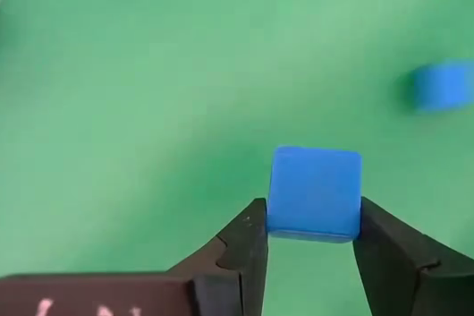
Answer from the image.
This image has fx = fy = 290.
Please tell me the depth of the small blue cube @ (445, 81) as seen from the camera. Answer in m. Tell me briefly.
Along the camera's viewing axis, the small blue cube @ (445, 81) is 0.186 metres out.
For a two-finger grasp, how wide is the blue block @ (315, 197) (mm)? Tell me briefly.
In reality, the blue block @ (315, 197) is 29 millimetres wide.
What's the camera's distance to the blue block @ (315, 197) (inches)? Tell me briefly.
The estimated depth of the blue block @ (315, 197) from the camera is 3.7 inches.
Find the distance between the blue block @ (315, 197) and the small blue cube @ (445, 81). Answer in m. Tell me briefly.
The blue block @ (315, 197) and the small blue cube @ (445, 81) are 0.148 metres apart.
